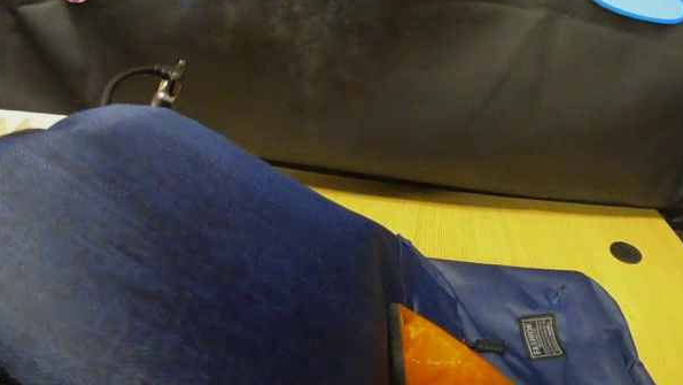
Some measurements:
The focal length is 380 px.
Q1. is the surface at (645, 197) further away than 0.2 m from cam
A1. Yes

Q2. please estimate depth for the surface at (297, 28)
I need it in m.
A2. Approx. 0.388 m

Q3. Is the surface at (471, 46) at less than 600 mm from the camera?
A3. Yes

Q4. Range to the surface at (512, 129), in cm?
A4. Approx. 42.5 cm

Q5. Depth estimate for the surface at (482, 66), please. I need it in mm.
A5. Approx. 381 mm

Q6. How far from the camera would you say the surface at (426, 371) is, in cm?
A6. Approx. 9.8 cm

